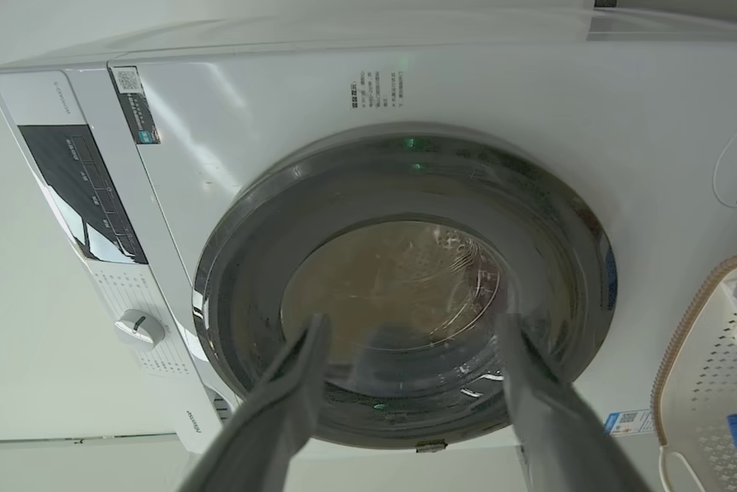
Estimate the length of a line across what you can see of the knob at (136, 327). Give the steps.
True size ≈ 5.2 cm
Endpoints: (123, 314), (154, 345)
Size in pixels = √((154 - 123)² + (345 - 314)²) = 44 px
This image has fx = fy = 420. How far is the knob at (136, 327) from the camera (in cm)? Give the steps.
Depth = focal length × true size / size in pixels = 420 × 5.2 / 44 = 49.6 cm
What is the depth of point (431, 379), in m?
0.651
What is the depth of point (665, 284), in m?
0.531
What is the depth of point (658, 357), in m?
0.617
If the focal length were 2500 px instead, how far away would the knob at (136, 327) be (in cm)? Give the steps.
Depth = focal length × true size / size in pixels = 2500 × 5.2 / 44 = 295.5 cm
